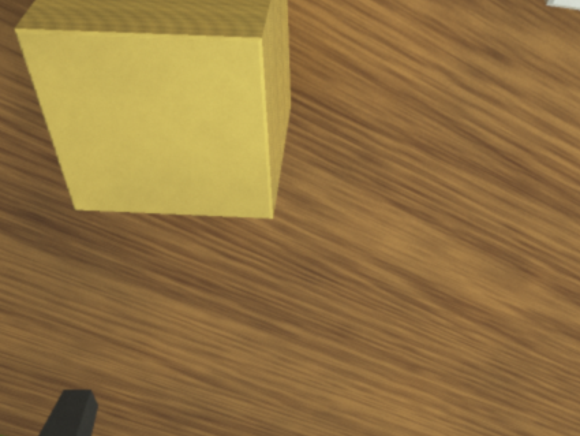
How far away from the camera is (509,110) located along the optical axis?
20.0 centimetres

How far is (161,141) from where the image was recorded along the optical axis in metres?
0.157

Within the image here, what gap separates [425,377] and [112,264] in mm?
139

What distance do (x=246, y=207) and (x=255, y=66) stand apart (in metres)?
0.039

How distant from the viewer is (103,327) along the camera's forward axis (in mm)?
292

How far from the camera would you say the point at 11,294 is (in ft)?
0.924

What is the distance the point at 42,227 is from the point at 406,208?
0.128m

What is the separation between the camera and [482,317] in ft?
0.873

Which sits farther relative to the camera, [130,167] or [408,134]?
[408,134]

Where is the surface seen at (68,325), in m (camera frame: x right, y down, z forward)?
(-0.091, 0.044, 0.293)

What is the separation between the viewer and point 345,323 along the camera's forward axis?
0.905ft

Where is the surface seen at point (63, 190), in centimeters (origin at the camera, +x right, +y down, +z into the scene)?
(-7.6, -0.9, 23.9)

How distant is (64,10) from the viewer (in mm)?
147

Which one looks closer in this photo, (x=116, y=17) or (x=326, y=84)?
(x=116, y=17)

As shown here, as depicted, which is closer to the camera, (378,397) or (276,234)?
(276,234)

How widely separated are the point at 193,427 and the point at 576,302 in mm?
191

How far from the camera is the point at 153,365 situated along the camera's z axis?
30.8 centimetres
